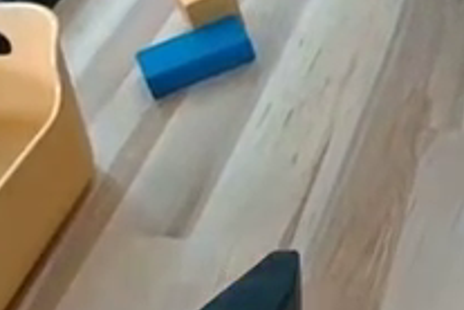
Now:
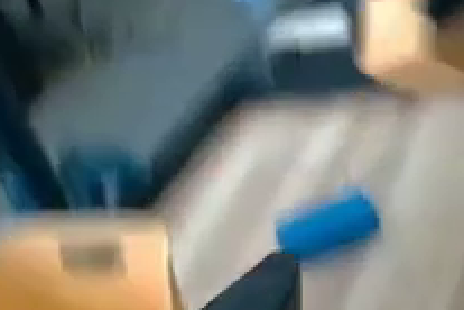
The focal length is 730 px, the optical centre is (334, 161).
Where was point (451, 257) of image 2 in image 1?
[367, 62]
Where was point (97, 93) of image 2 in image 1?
out of view
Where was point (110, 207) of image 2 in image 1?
out of view
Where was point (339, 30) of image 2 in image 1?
out of view
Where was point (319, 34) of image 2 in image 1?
out of view
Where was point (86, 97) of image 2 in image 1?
out of view
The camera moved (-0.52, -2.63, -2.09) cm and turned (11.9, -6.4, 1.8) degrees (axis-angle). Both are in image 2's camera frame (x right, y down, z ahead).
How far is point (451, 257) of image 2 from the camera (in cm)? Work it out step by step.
In image 1: (367, 62)
Lens distortion: small
With the camera's turn undone = (367, 62) rotated by (-11.9, 6.4, -1.8) degrees = (448, 212)
Shift in y = 212 − 257 = -45 px
Pixels from centre = 212 − 161 = 51 px
Depth = (focal length × move down − pixels from centre × move ahead) / shift = (730 × (-2.63) − 51 × (-2.09)) / (-45) = (-1919.9 − (-106.59)) / (-45) = -1813.31 / (-45) = 40.3 cm
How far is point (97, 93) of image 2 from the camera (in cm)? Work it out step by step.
In image 1: out of view, so can't triangulate
Depth ≈ 342.1 cm
